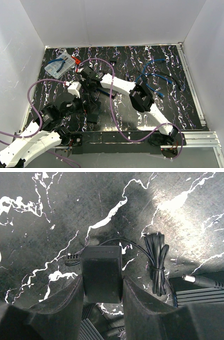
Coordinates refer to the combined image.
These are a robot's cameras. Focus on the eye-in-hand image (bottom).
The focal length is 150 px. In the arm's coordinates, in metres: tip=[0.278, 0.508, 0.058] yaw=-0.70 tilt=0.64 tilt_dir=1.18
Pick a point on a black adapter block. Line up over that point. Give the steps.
Black adapter block: pixel (100, 263)
Where the gripper would land: (97, 275)
Offset right in the picture ≈ 0.009 m
Offset up in the picture ≈ 0.019 m
Picture right, in the arm's axes = (cos(yaw), sin(yaw)) = (cos(-0.70), sin(-0.70)) = (0.765, -0.644)
Picture up, in the arm's axes = (-sin(yaw), cos(yaw)) = (0.644, 0.765)
Move = offset right × picture right + offset up × picture up = 0.009 × (0.765, -0.644) + 0.019 × (0.644, 0.765) = (0.019, 0.009) m
Target = tip + move = (0.278, 0.508) + (0.019, 0.009) = (0.297, 0.517) m
Length of the move = √(0.019² + 0.009²) = 0.021 m
Already lined up (within 0.02 m)? 0.021 ≥ 0.02, so no
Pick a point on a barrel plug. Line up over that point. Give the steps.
Barrel plug: pixel (198, 280)
Where the gripper would land: (97, 275)
Offset right in the picture ≈ 0.090 m
Offset up in the picture ≈ 0.002 m
Picture right, in the arm's axes = (cos(yaw), sin(yaw)) = (cos(-0.70), sin(-0.70)) = (0.765, -0.644)
Picture up, in the arm's axes = (-sin(yaw), cos(yaw)) = (0.644, 0.765)
Move = offset right × picture right + offset up × picture up = 0.090 × (0.765, -0.644) + 0.002 × (0.644, 0.765) = (0.070, -0.056) m
Target = tip + move = (0.278, 0.508) + (0.070, -0.056) = (0.348, 0.452) m
Length of the move = √(0.070² + (-0.056)²) = 0.090 m
Already lined up (within 0.02 m)? 0.090 ≥ 0.02, so no
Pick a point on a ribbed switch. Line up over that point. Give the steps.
Ribbed switch: pixel (216, 292)
Where the gripper would land: (97, 275)
Offset right in the picture ≈ 0.110 m
Offset up in the picture ≈ -0.012 m
Picture right, in the arm's axes = (cos(yaw), sin(yaw)) = (cos(-0.70), sin(-0.70)) = (0.765, -0.644)
Picture up, in the arm's axes = (-sin(yaw), cos(yaw)) = (0.644, 0.765)
Move = offset right × picture right + offset up × picture up = 0.110 × (0.765, -0.644) + (-0.012) × (0.644, 0.765) = (0.076, -0.080) m
Target = tip + move = (0.278, 0.508) + (0.076, -0.080) = (0.354, 0.428) m
Length of the move = √(0.076² + (-0.080)²) = 0.110 m
Already lined up (within 0.02 m)? 0.110 ≥ 0.02, so no
